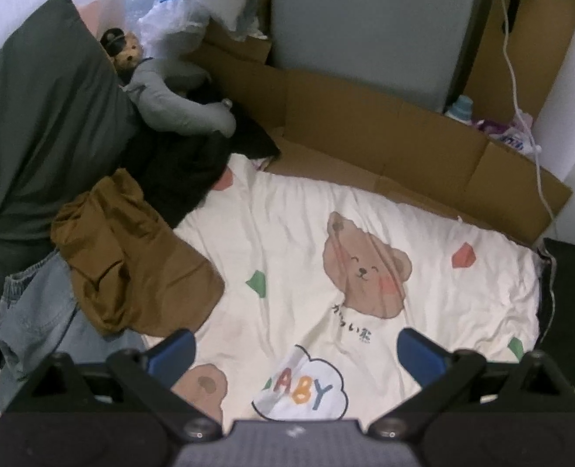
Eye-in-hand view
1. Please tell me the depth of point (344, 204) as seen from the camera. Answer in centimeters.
70.7 centimeters
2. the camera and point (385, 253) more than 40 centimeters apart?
yes
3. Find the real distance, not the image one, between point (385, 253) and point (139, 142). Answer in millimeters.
579 millimeters
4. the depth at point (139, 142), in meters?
0.651 meters
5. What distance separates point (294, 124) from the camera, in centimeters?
85.2 centimeters
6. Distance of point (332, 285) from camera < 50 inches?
yes
